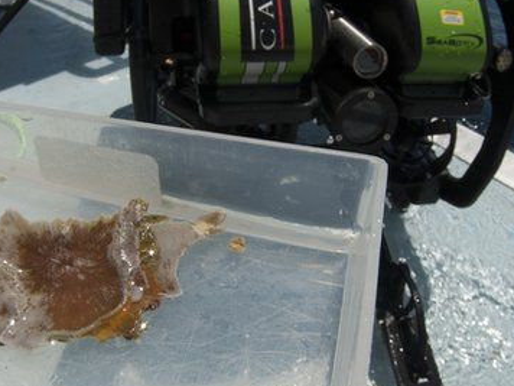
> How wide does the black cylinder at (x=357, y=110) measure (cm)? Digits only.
8.7
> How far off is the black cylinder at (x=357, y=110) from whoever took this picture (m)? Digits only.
0.568
